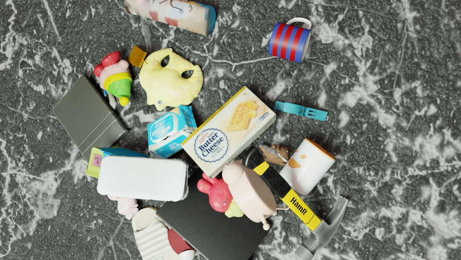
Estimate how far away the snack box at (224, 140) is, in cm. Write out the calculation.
Opposite edges: (195, 162), (262, 101)
Physical size ≈ 21.2 cm
Size in pixels = √((262 − 195)² + (162 − 101)²) = 91 px
Focal length ≈ 330 px
Depth = focal length × physical size ÷ size in pixels = 330 × 21.2 ÷ 91 = 76.9 cm
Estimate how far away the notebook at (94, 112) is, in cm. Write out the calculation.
Opposite edges: (70, 88), (112, 145)
Physical size ≈ 19.9 cm
Size in pixels = √((112 − 70)² + (145 − 88)²) = 71 px
Depth = focal length × physical size ÷ size in pixels = 330 × 19.9 ÷ 71 = 92.5 cm
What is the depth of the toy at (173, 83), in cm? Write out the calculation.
Opposite edges: (138, 78), (203, 78)
Physical size ≈ 16.5 cm
Size in pixels = 203 − 138 = 65 px
Depth = focal length × physical size ÷ size in pixels = 330 × 16.5 ÷ 65 = 83.8 cm
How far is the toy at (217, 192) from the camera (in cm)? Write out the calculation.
Opposite edges: (203, 173), (237, 217)
Physical size ≈ 13.3 cm
Size in pixels = √((237 − 203)² + (217 − 173)²) = 56 px
Depth = focal length × physical size ÷ size in pixels = 330 × 13.3 ÷ 56 = 78.4 cm
